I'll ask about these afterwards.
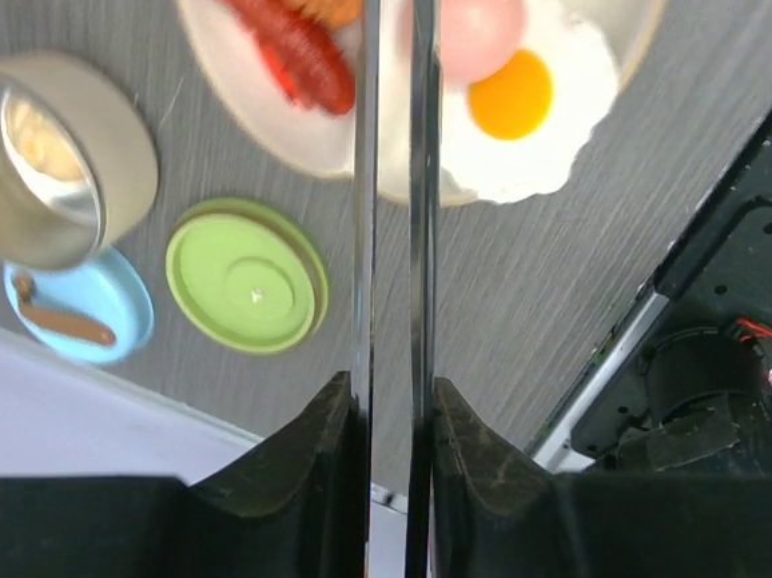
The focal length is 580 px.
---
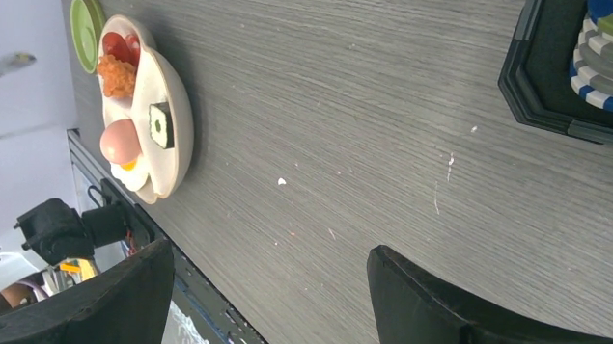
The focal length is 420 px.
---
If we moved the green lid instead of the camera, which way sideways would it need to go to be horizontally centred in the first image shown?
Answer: right
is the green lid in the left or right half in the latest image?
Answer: left
